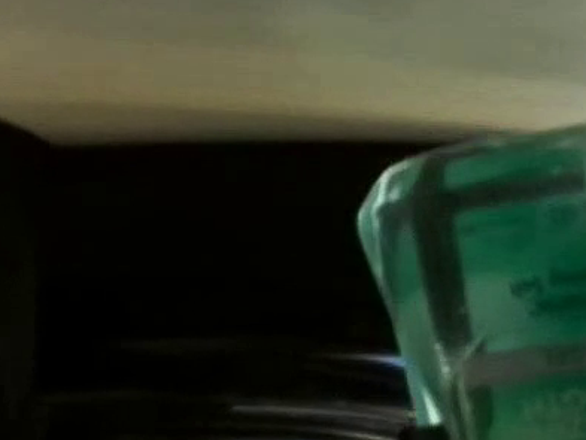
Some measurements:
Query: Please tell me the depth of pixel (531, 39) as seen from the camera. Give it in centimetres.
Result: 19.0 centimetres from the camera.
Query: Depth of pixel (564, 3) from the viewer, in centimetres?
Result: About 18.0 centimetres from the camera.
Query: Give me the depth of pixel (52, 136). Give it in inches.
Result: 8.9 inches or so.
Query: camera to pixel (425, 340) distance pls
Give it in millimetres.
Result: 148 millimetres, roughly.
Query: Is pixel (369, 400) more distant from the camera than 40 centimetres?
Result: no
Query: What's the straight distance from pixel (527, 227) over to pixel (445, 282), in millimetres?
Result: Around 13 millimetres, point to point.
